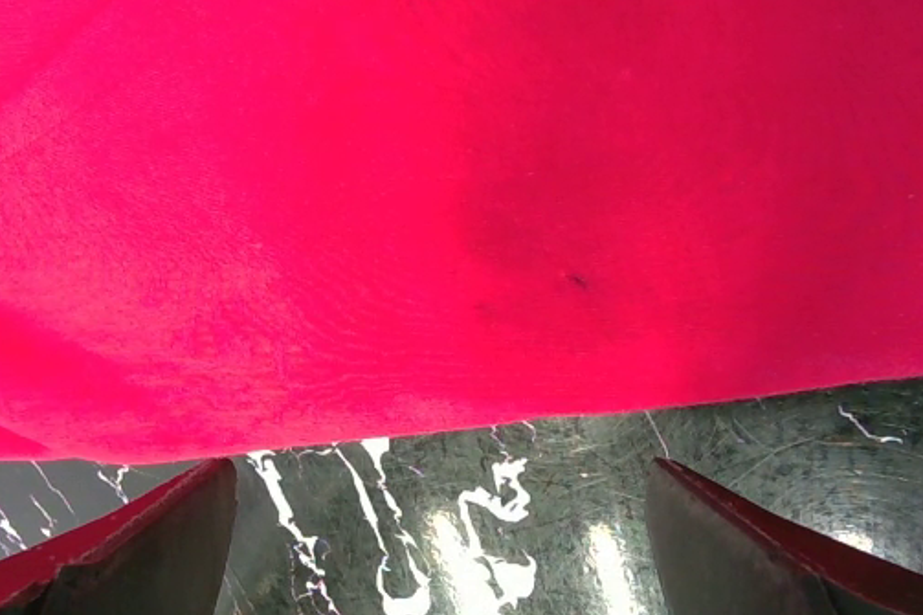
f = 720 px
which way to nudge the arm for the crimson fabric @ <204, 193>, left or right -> Left.
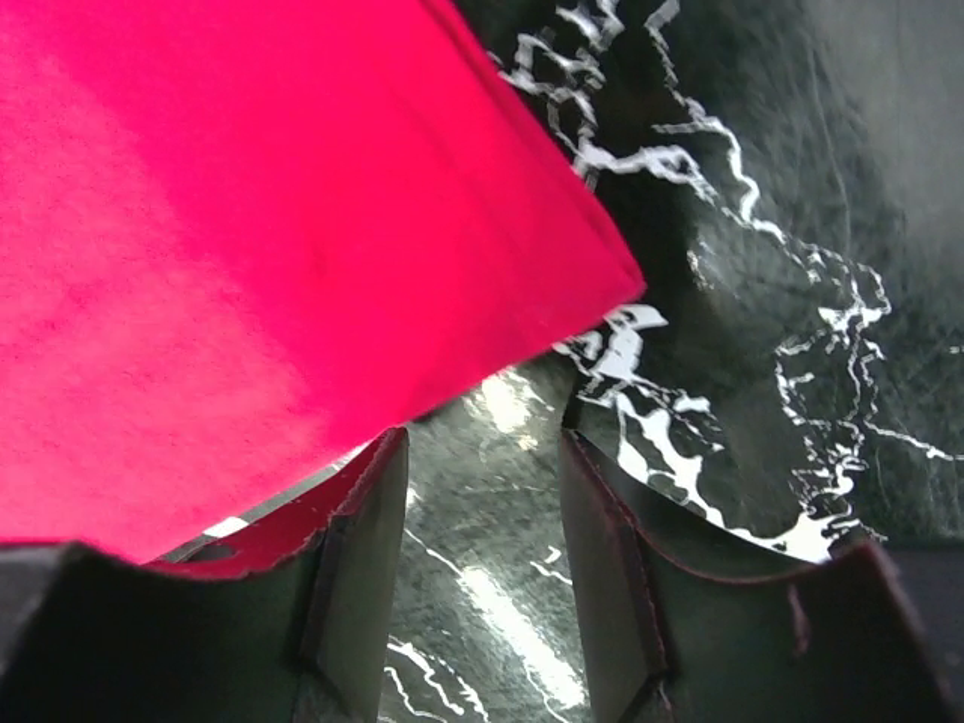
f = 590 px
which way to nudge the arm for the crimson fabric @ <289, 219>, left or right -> Left.
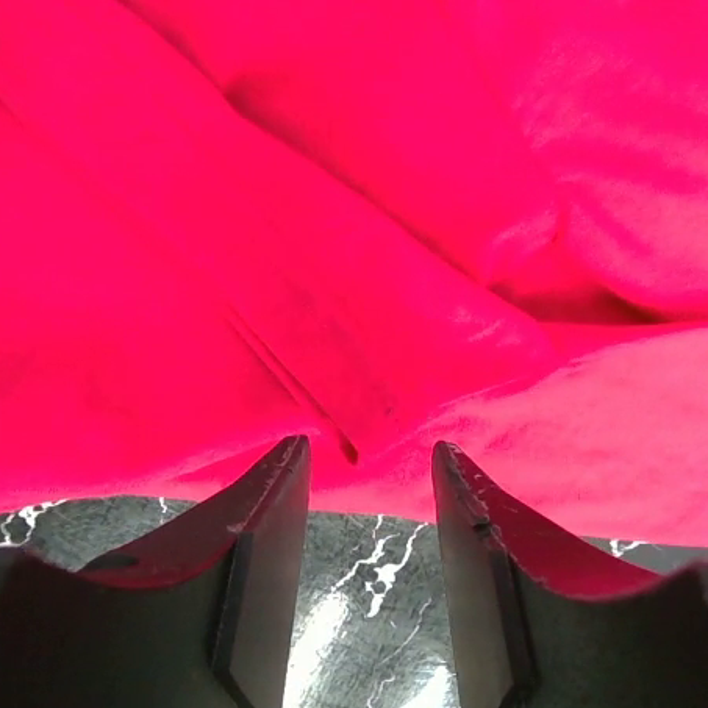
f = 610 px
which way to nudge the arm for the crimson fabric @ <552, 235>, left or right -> Right.
